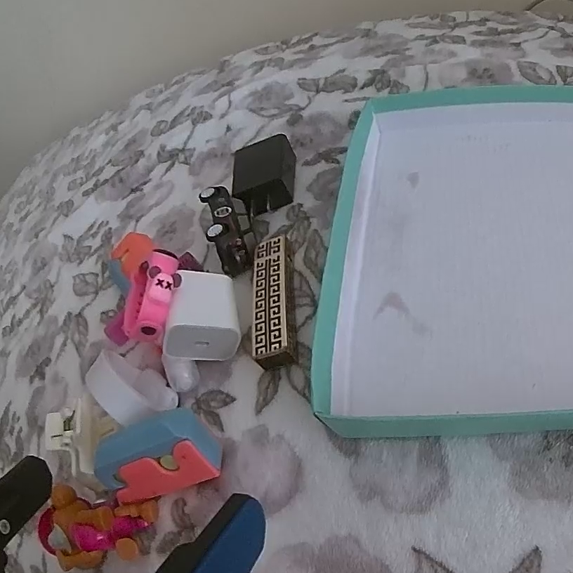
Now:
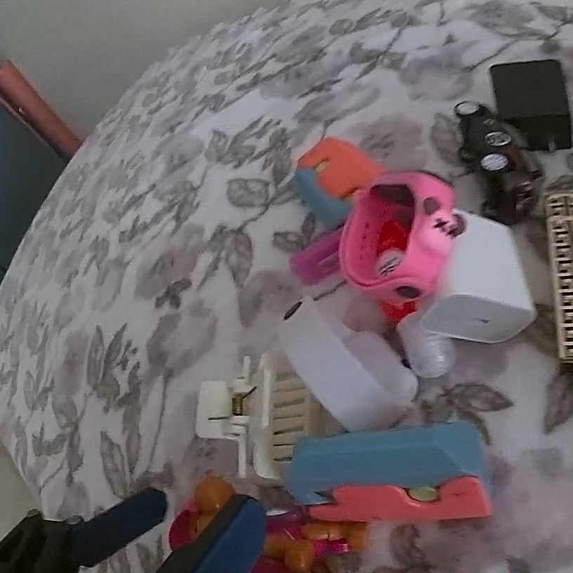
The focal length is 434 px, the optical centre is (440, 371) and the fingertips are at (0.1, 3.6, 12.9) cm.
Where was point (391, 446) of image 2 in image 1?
[140, 429]
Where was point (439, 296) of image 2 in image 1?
[167, 329]
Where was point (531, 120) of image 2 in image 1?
[254, 190]
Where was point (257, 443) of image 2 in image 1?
[80, 449]
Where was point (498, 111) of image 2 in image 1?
[232, 188]
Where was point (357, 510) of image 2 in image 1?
[140, 488]
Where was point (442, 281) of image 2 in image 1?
[168, 319]
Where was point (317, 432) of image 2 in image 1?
[111, 436]
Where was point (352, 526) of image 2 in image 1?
[142, 503]
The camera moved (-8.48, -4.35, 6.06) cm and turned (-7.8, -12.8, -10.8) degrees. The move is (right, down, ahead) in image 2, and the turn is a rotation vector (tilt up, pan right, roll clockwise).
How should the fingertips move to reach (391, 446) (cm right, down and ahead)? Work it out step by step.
Same point in image 1: (140, 429)
Lens distortion: too large to triangulate
Depth ≈ 13.2 cm
Right of the camera = (x − centre x) × depth ÷ focal length = (391 − 440) × 13.2 ÷ 434 = -1.5 cm
Down from the camera = (y − centre y) × depth ÷ focal length = (446 − 371) × 13.2 ÷ 434 = 2.3 cm
Offset = (right, down, depth) − fingertips = (-1.5, 2.3, 13.2) − (0.1, 3.6, 12.9) = (-1.6, -1.3, 0.3) cm
Is that point where the fingertips would close? maybe
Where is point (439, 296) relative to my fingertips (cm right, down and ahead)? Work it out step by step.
Same point in image 1: (167, 329)
Lens distortion: too large to triangulate
Depth ≈ 14.4 cm
Right of the camera = (x − centre x) × depth ÷ focal length = (439 − 440) × 14.4 ÷ 434 = 0.0 cm
Down from the camera = (y − centre y) × depth ÷ focal length = (296 − 371) × 14.4 ÷ 434 = -2.5 cm
Offset = (right, down, depth) − fingertips = (0.0, -2.5, 14.4) − (0.1, 3.6, 12.9) = (-0.1, -6.1, 1.5) cm
Is that point where the fingertips would close? no
